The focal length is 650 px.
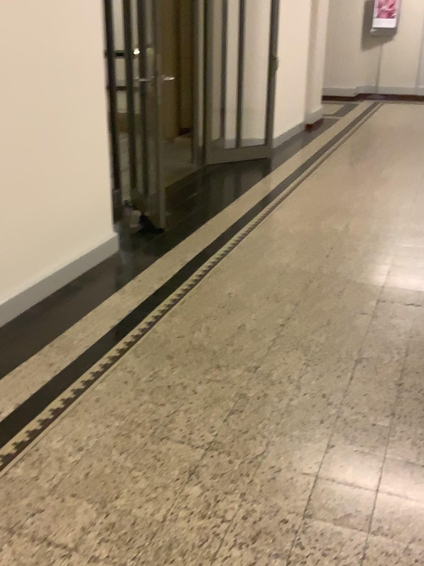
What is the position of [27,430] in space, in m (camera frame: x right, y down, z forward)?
(-0.70, 0.56, 2.44)

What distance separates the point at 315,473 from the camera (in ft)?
7.34

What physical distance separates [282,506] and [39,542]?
762 millimetres

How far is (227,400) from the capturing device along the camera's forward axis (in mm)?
2659

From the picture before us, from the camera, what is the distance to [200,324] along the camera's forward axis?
3.32m

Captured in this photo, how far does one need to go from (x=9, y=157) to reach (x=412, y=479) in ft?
7.63

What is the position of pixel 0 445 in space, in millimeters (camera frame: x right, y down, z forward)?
(-775, 596, 2341)

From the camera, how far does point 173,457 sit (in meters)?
2.30

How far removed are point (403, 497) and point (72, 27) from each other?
112 inches

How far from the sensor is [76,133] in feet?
12.2

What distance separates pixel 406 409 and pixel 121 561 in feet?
4.35

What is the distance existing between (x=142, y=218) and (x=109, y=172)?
1.81ft

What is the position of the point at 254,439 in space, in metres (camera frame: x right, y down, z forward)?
(0.16, 0.58, 2.41)

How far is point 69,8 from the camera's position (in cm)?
346

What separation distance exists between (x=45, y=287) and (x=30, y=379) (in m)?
0.93

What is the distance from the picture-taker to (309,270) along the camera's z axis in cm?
400

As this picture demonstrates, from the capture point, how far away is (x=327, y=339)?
317 cm

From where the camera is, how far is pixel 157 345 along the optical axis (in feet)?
10.2
